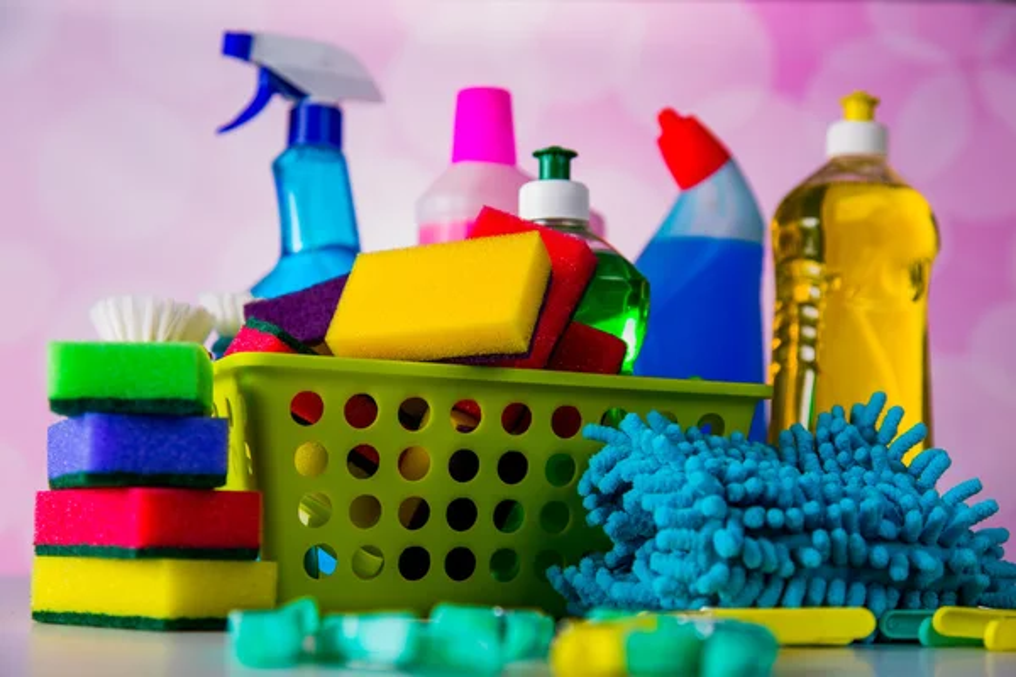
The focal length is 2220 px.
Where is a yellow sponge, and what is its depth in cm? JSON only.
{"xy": [148, 591], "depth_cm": 84.5}
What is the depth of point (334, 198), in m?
1.167
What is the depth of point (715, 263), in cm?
111.7
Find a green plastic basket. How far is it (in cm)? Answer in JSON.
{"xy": [459, 486], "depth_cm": 92.2}
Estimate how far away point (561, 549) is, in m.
0.941
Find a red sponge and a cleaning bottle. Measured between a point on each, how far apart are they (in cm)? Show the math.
Red sponge: pixel (148, 523), depth ≈ 83.2 cm
Cleaning bottle: pixel (852, 281), depth ≈ 114.1 cm
Difference in the image plane ≈ 32.7 cm
Depth difference = 114.1 - 83.2 = 30.9 cm
Straight-line distance = √(difference in the image plane² + depth difference²) = √(32.7² + 30.9²) = 45.0 cm
